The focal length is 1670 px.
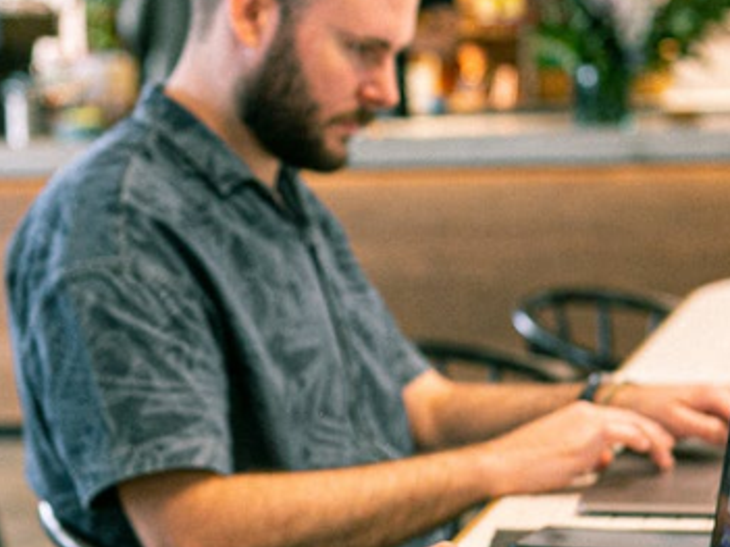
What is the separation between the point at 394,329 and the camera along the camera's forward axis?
7.98ft

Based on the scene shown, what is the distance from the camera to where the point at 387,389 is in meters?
2.24

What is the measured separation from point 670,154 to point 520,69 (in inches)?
132

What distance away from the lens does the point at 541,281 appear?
4905 mm

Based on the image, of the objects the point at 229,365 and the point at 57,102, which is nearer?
the point at 229,365

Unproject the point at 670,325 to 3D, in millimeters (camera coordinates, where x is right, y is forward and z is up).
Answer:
(538, 2972, -92)

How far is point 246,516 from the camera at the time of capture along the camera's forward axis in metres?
1.80

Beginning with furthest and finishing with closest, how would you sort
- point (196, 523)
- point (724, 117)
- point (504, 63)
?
point (504, 63)
point (724, 117)
point (196, 523)

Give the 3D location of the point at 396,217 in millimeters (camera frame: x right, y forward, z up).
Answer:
(92, 4978, 167)

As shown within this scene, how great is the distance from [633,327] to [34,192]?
6.39 ft

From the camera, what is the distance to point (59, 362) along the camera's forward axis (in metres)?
1.84

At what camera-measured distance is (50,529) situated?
1.95 metres

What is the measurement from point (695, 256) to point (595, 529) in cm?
316

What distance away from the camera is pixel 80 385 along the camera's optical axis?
181 cm

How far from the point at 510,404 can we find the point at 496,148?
2541 millimetres

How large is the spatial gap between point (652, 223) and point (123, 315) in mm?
3119

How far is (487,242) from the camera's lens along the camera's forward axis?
4923mm

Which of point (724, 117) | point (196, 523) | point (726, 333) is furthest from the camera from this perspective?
point (724, 117)

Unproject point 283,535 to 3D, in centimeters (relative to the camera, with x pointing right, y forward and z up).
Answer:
(-9, 183, -29)

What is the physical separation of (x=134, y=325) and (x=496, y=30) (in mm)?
6324

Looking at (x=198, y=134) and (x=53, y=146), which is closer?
(x=198, y=134)

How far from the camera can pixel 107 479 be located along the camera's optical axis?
69.7 inches

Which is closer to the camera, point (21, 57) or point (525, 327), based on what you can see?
point (525, 327)
